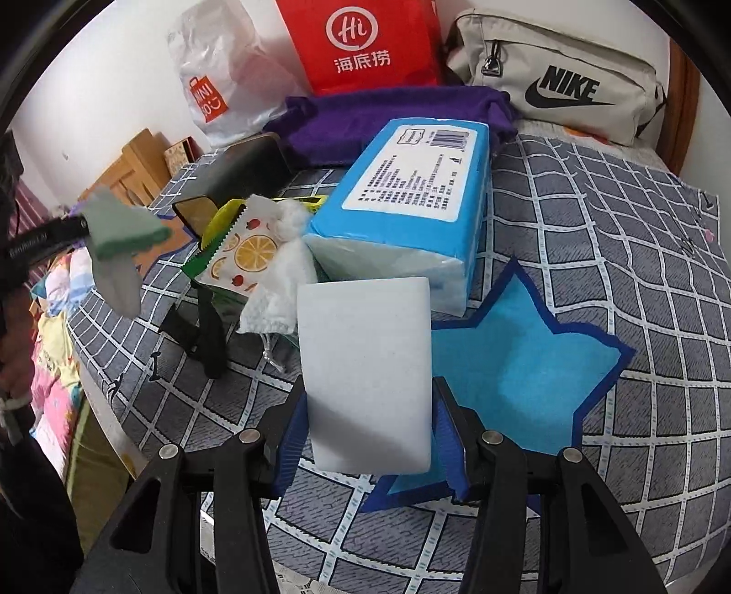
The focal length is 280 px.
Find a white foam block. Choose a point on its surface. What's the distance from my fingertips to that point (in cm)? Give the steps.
Where the fingertips would meet: pixel (373, 389), depth ≈ 12.9 cm
White foam block: pixel (364, 332), depth ≈ 10.4 cm
Ahead = object depth - fingertip depth = 10.4 - 12.9 = -2.5 cm
Right of the fingertips ≈ -0.4 cm
Down from the fingertips ≈ -2.9 cm
Total distance = √(ahead² + right² + down²) = √((-2.5)² + (-0.4)² + (-2.9)²) = 3.8 cm
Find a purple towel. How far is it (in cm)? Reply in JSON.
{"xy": [323, 130], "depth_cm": 35.7}
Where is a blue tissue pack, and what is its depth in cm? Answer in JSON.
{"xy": [405, 211], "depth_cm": 13.6}
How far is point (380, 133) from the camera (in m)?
0.193
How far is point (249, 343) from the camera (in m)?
0.183
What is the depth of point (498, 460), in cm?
6.3
